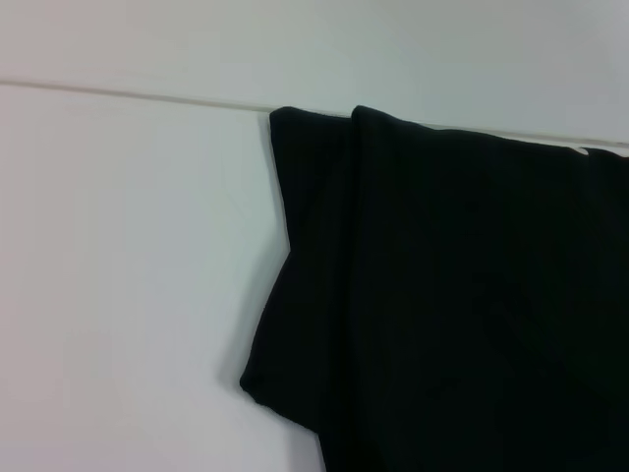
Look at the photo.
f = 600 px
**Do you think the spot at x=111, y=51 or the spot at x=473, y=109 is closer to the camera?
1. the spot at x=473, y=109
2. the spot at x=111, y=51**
2. the spot at x=111, y=51

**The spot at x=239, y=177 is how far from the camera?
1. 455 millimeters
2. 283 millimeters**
2. 283 millimeters

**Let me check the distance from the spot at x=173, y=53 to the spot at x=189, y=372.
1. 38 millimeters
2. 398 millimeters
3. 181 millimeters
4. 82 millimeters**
3. 181 millimeters

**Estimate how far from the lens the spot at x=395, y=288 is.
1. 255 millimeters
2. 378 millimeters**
1. 255 millimeters

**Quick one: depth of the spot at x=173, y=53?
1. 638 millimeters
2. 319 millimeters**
2. 319 millimeters

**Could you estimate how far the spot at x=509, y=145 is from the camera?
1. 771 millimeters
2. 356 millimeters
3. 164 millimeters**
2. 356 millimeters

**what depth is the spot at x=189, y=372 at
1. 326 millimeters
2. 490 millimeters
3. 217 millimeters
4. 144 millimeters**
3. 217 millimeters

